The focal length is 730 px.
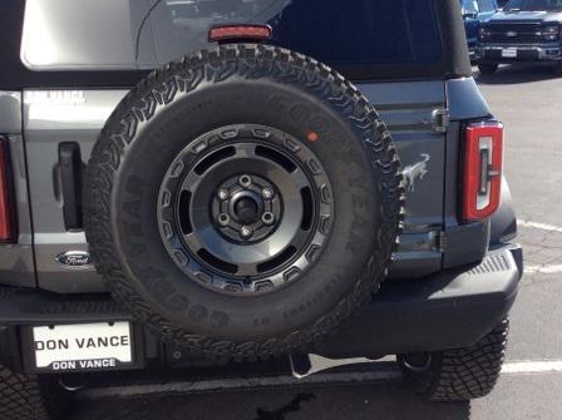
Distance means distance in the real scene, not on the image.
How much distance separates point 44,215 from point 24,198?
0.31ft

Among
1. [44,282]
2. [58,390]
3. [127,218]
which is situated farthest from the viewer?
[58,390]

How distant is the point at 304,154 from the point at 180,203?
431 millimetres

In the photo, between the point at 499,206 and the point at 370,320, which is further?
the point at 499,206

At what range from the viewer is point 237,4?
2.70 metres

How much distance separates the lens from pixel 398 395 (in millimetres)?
3523

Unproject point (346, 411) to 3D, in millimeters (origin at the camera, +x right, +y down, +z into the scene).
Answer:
(303, 928, 3380)

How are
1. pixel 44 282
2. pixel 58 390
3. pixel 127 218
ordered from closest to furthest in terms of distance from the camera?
pixel 127 218 < pixel 44 282 < pixel 58 390

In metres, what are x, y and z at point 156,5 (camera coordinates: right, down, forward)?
(-0.46, -0.76, 2.65)

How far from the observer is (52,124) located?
101 inches

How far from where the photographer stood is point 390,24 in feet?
9.17

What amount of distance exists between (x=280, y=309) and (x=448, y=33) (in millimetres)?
1279

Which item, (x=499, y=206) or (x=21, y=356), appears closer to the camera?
(x=21, y=356)

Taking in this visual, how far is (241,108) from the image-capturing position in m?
2.26

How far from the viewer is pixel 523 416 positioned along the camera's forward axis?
10.9 feet

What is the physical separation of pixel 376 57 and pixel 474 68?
17986 mm

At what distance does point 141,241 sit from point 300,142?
23.4 inches

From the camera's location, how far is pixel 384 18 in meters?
2.79

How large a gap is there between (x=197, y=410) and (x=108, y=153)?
5.24 feet

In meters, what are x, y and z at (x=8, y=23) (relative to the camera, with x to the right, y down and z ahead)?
(-1.01, -0.69, 2.64)

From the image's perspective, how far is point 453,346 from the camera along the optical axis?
109 inches

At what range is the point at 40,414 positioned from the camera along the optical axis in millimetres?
3131
